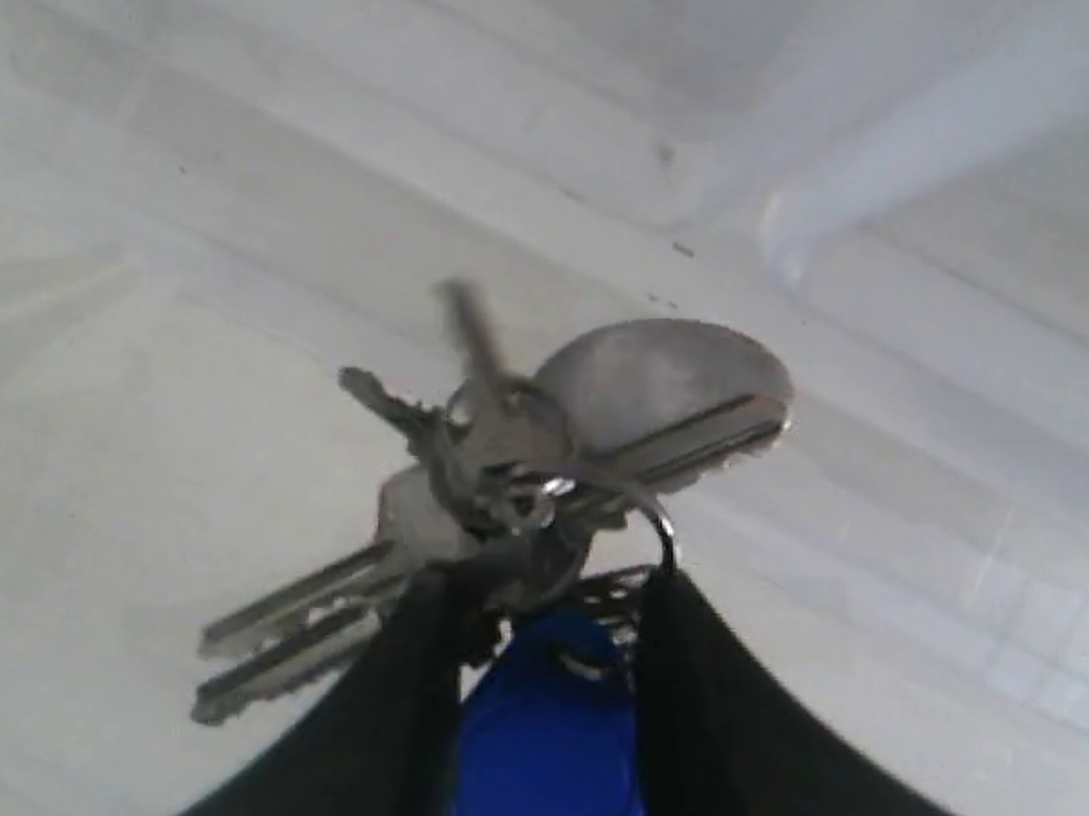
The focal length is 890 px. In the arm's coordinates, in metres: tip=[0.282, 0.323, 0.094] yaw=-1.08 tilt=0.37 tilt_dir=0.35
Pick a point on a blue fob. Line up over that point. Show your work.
Blue fob: at (547, 762)
Going straight down, the gripper lands at: (548, 631)
Offset right in the picture ≈ -0.002 m
Offset up in the picture ≈ -0.012 m
Picture right, in the arm's axes = (cos(yaw), sin(yaw)) = (cos(-1.08), sin(-1.08)) = (0.471, -0.882)
Picture up, in the arm's axes = (-sin(yaw), cos(yaw)) = (0.882, 0.471)
Move = offset right × picture right + offset up × picture up = -0.002 × (0.471, -0.882) + (-0.012) × (0.882, 0.471) = (-0.012, -0.004) m
Target = tip + move = (0.282, 0.323) + (-0.012, -0.004) = (0.270, 0.319) m
Distance to move = √((-0.012)² + (-0.004)²) = 0.013 m
Lined up to begin with (within 0.02 m)? 0.013 < 0.02, so yes
